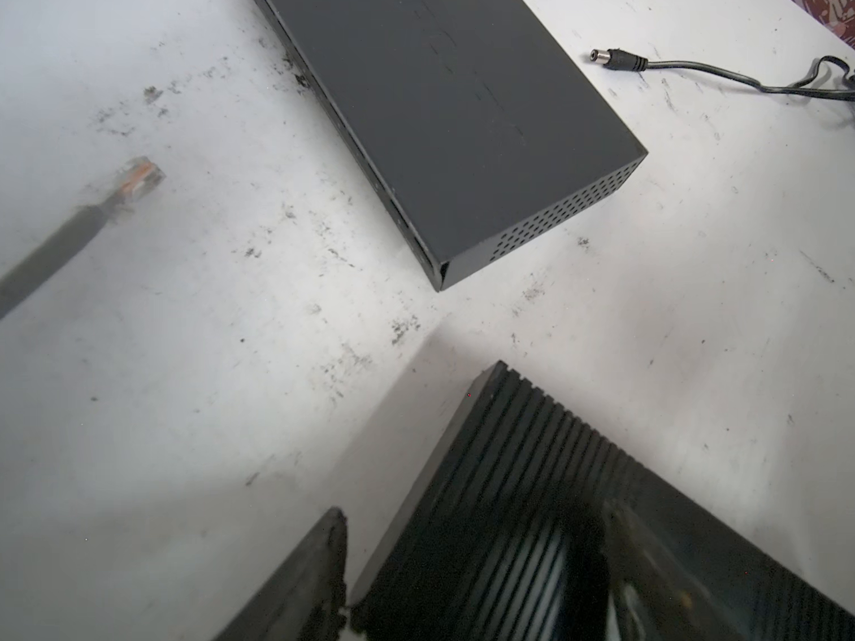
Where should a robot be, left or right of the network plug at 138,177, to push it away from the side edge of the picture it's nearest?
Left
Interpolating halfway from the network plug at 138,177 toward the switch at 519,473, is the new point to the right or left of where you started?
Right
